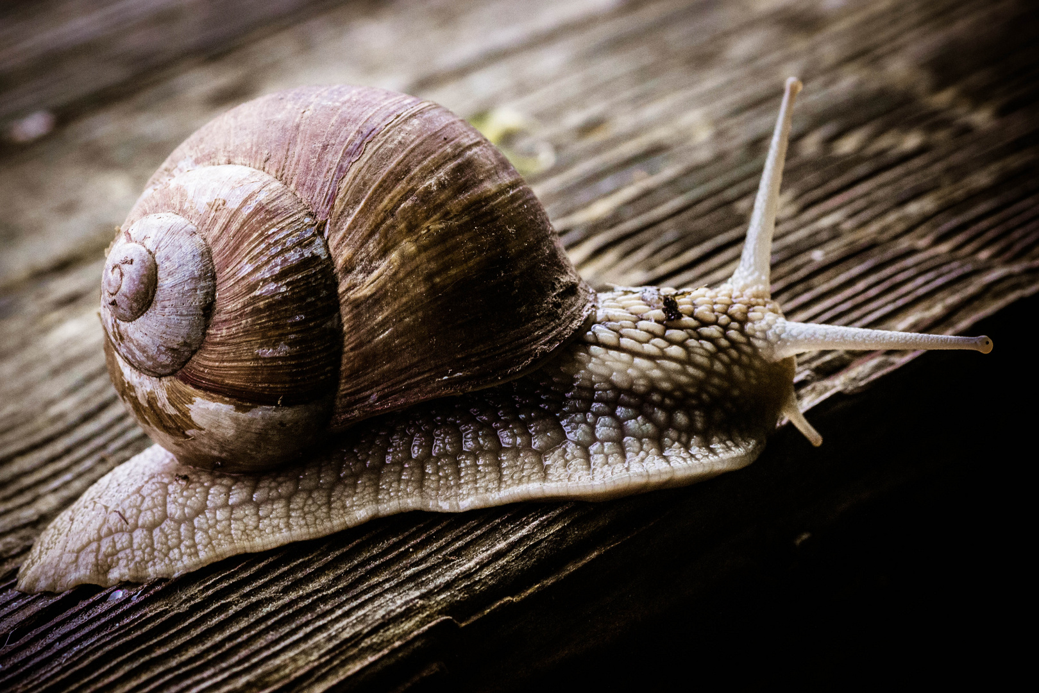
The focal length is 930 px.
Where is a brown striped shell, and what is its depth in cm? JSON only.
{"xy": [325, 273], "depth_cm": 7.3}
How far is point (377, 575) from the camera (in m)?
0.071
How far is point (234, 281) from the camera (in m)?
0.072
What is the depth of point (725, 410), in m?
0.076
